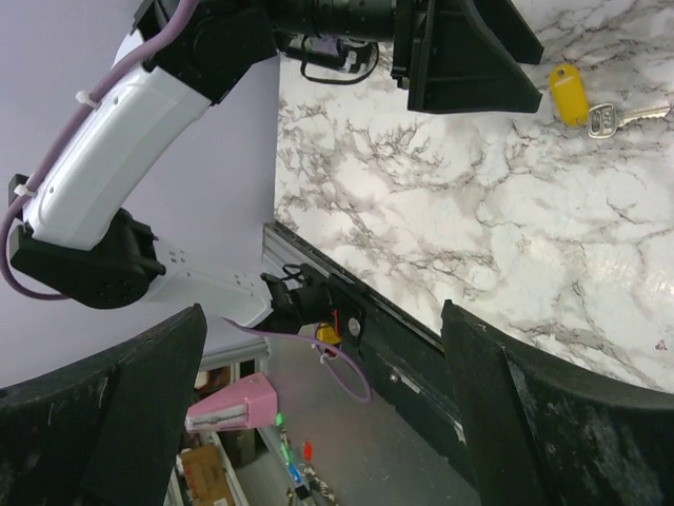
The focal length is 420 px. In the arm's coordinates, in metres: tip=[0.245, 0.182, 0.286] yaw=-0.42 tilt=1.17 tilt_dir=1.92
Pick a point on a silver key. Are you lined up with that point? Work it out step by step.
Silver key: at (605, 118)
Going straight down, the gripper lands at: (660, 249)
Error right in the picture ≈ -0.041 m
Error up in the picture ≈ 0.095 m
Picture right, in the arm's axes = (cos(yaw), sin(yaw)) = (cos(-0.42), sin(-0.42)) = (0.913, -0.408)
Picture up, in the arm's axes = (-sin(yaw), cos(yaw)) = (0.408, 0.913)
Move = error right × picture right + error up × picture up = -0.041 × (0.913, -0.408) + 0.095 × (0.408, 0.913) = (0.001, 0.103) m
New position = tip + move = (0.245, 0.182) + (0.001, 0.103) = (0.246, 0.285) m
Distance to move = √(0.001² + 0.103²) = 0.103 m
Lined up (within 0.02 m)? 0.103 ≥ 0.02, so no
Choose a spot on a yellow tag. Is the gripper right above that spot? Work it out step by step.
Yellow tag: at (567, 89)
Going straight down, the gripper lands at: (660, 249)
Error right in the picture ≈ -0.065 m
Error up in the picture ≈ 0.120 m
Picture right, in the arm's axes = (cos(yaw), sin(yaw)) = (cos(-0.42), sin(-0.42)) = (0.913, -0.408)
Picture up, in the arm's axes = (-sin(yaw), cos(yaw)) = (0.408, 0.913)
Move = error right × picture right + error up × picture up = -0.065 × (0.913, -0.408) + 0.120 × (0.408, 0.913) = (-0.010, 0.136) m
New position = tip + move = (0.245, 0.182) + (-0.010, 0.136) = (0.235, 0.318) m
Distance to move = √((-0.010)² + 0.136²) = 0.136 m
Lined up (within 0.02 m)? 0.136 ≥ 0.02, so no
